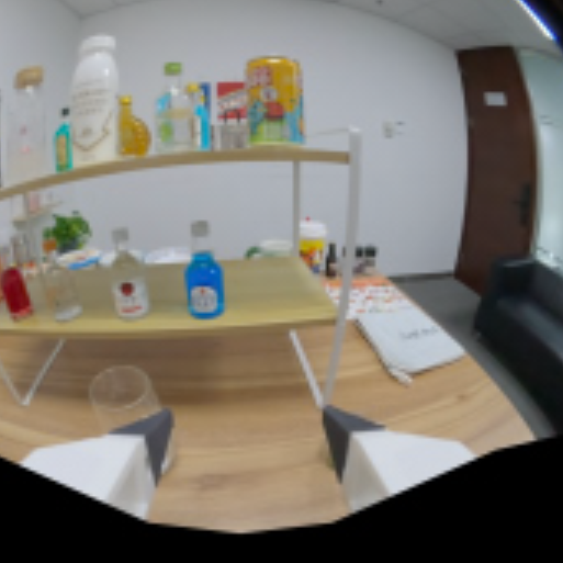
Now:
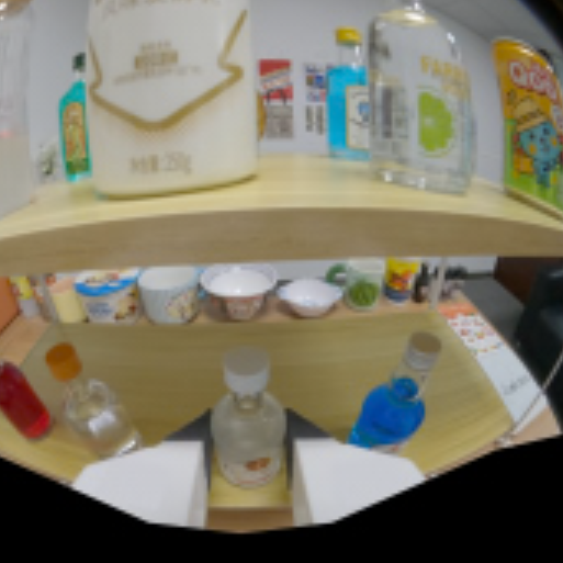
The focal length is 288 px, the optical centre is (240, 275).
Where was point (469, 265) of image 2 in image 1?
[424, 264]
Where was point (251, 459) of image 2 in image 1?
[122, 282]
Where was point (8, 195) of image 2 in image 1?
[39, 172]
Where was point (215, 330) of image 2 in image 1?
hidden
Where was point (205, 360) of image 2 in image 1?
hidden
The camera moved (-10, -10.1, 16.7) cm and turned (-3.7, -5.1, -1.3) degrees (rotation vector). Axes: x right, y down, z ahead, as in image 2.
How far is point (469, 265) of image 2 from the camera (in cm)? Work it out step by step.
In image 1: (424, 264)
Lens distortion: too large to triangulate
Depth ~ 204.8 cm
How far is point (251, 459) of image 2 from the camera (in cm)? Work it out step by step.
In image 1: (122, 282)
Lens distortion: too large to triangulate
Depth ~ 11.7 cm
